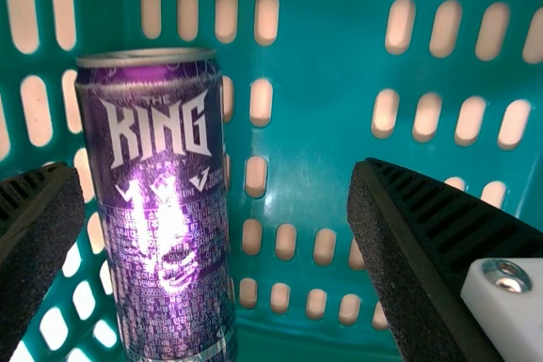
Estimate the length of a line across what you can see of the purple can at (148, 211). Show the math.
Real size ≈ 4.9 cm
Edges: (99, 214), (226, 207)
Apparent size = √((226 - 99)² + (214 - 207)²) = 127 px
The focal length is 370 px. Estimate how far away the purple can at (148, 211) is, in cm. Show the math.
Distance = focal length × real size / apparent size = 370 × 4.9 / 127 = 14.3 cm
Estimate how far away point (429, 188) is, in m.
0.10
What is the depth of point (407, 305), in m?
0.08
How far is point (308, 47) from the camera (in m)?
0.16
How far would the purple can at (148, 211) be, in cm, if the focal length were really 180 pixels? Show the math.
Distance = focal length × real size / apparent size = 180 × 4.9 / 127 = 6.9 cm
